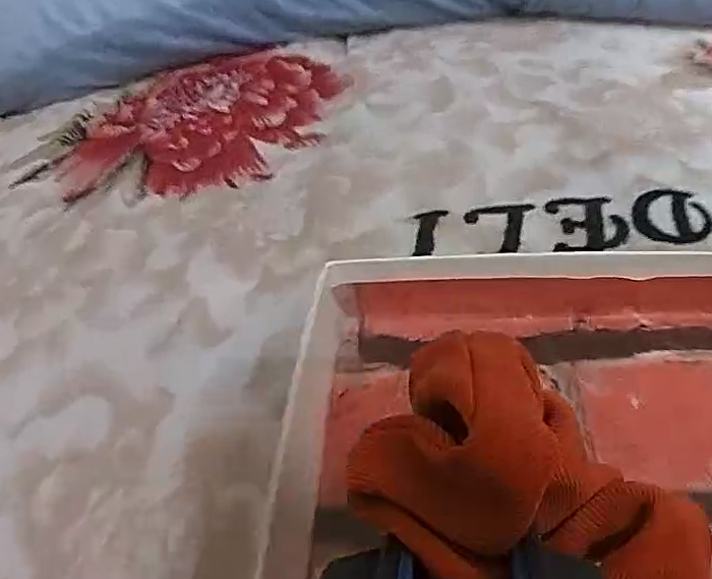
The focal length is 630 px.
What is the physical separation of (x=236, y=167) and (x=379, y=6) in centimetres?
27.0

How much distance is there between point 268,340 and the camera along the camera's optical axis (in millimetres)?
285

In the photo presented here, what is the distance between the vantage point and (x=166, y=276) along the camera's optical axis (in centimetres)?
33.8

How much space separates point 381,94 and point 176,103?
18.8 centimetres

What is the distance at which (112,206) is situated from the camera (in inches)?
16.30

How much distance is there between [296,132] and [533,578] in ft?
1.361

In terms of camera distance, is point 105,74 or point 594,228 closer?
point 594,228

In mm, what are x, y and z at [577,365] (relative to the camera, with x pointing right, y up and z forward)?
(89, -30, 242)

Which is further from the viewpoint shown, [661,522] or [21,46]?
[21,46]

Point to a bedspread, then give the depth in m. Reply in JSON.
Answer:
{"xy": [4, 337], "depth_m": 0.327}

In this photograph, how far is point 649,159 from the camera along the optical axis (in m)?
0.355

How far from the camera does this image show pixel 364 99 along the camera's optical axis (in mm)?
481

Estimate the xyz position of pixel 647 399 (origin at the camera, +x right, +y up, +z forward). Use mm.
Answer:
(113, -42, 223)

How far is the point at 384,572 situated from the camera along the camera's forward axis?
86mm

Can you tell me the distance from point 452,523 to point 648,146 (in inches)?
13.86

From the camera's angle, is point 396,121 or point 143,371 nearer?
point 143,371

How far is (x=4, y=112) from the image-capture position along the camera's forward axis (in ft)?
2.142

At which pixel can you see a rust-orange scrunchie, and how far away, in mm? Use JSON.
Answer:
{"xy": [513, 510], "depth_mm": 84}

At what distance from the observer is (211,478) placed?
9.10 inches
